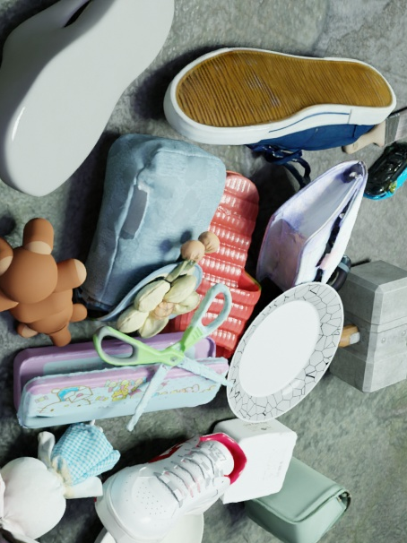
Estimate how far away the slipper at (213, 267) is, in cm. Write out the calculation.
Edges: (242, 174), (180, 332)
Actual size across the line of sight ≈ 18.4 cm
Size in pixels = √((242 − 180)² + (332 − 174)²) = 170 px
Focal length ≈ 820 px
Depth = focal length × actual size ÷ size in pixels = 820 × 18.4 ÷ 170 = 88.8 cm
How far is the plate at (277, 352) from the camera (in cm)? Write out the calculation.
Edges: (331, 286), (237, 418)
Actual size across the line of sight ≈ 19.3 cm
Size in pixels = √((331 − 237)² + (418 − 286)²) = 162 px
Depth = focal length × actual size ÷ size in pixels = 820 × 19.3 ÷ 162 = 97.7 cm
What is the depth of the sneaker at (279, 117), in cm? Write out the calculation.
Edges: (164, 105), (386, 130)
Actual size across the line of sight ≈ 23.8 cm
Size in pixels = √((386 − 164)² + (130 − 105)²) = 223 px
Depth = focal length × actual size ÷ size in pixels = 820 × 23.8 ÷ 223 = 87.5 cm
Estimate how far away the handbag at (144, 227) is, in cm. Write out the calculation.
Edges: (146, 134), (108, 323)
Actual size across the line of sight ≈ 18.5 cm
Size in pixels = √((146 − 108)² + (323 − 134)²) = 193 px
Depth = focal length × actual size ÷ size in pixels = 820 × 18.5 ÷ 193 = 78.6 cm
